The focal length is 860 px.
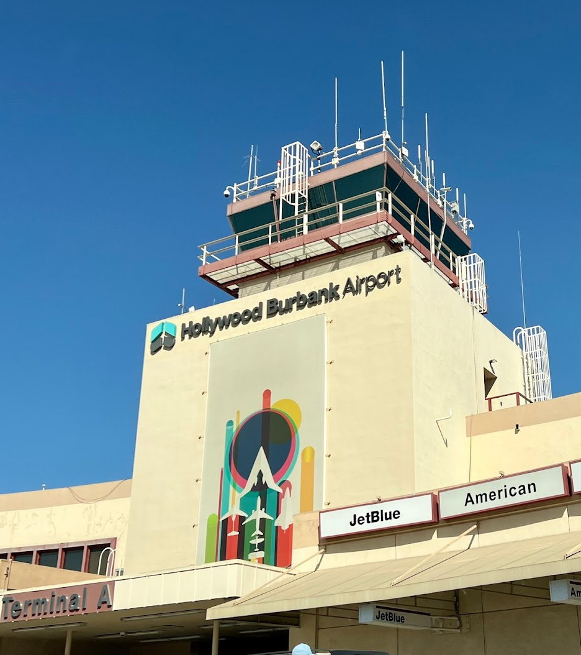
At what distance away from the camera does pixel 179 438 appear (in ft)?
96.8

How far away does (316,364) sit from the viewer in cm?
2724

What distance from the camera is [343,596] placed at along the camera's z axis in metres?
16.6

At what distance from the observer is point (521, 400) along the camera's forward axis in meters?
31.2

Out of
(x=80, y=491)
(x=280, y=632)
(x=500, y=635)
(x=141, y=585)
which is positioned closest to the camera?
(x=500, y=635)

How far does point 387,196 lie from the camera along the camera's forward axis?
31.8m

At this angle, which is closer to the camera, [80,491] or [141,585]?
[141,585]

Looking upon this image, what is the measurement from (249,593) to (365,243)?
13.9 meters

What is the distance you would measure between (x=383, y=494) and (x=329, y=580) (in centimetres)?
565

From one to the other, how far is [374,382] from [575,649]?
35.8ft

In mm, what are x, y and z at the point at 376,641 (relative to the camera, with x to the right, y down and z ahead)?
(1890, 6894, 19020)

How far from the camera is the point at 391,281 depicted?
26.6 m

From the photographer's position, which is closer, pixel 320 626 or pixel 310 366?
pixel 320 626

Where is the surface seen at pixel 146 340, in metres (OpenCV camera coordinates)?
(-5.37, 0.47, 32.30)

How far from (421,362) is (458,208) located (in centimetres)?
1220

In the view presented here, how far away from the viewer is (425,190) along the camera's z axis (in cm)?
3366

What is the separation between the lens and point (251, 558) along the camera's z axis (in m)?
26.0

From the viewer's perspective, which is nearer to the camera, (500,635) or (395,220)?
(500,635)

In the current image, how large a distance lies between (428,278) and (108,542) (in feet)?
55.6

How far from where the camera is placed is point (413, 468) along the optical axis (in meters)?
24.1

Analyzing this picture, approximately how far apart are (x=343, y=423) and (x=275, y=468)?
2686mm

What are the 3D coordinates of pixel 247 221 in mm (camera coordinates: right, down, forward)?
(-1713, -4265, 34757)

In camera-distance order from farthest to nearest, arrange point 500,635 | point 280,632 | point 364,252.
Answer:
1. point 364,252
2. point 280,632
3. point 500,635
